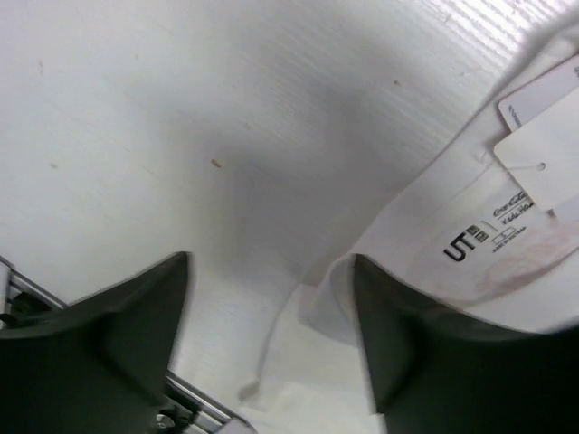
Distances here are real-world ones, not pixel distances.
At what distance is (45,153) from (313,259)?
18.7 centimetres

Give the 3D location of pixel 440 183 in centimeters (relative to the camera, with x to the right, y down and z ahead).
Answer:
(7.5, -1.7, 16.9)

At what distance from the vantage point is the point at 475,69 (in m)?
0.143

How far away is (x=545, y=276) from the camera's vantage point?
0.539 feet

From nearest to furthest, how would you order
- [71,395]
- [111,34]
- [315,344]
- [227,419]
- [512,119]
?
[71,395], [512,119], [111,34], [315,344], [227,419]

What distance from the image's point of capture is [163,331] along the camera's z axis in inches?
4.65

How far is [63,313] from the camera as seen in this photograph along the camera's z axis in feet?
0.278

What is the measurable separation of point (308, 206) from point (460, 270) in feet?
0.290

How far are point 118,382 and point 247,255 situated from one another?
138 millimetres

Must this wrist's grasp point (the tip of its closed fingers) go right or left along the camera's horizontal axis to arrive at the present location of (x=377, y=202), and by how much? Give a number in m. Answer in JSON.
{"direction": "right", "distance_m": 0.054}

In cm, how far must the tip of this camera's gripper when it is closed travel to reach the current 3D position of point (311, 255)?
6.4

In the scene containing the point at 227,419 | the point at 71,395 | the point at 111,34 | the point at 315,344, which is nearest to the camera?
the point at 71,395

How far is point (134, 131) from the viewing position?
0.666 ft

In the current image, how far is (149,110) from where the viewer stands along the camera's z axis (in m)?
0.194

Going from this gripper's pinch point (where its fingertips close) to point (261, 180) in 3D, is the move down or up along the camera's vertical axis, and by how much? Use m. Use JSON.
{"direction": "up", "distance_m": 0.039}

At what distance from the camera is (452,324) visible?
0.075 metres

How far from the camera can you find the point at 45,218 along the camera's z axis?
260 millimetres

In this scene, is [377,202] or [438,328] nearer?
[438,328]

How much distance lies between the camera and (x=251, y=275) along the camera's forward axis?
231 mm

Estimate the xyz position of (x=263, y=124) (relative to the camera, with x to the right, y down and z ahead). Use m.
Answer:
(-0.010, -0.049, 0.180)

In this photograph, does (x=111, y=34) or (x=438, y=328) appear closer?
(x=438, y=328)

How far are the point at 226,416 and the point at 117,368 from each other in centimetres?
27.5

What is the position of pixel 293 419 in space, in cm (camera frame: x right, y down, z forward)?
(0.9, 16.6, 29.6)

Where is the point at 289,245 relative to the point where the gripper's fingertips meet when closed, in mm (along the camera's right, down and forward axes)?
(10, -2, 61)

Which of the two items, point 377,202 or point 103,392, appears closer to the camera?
point 103,392

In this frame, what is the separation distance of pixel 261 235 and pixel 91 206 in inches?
4.80

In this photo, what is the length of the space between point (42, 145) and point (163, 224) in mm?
93
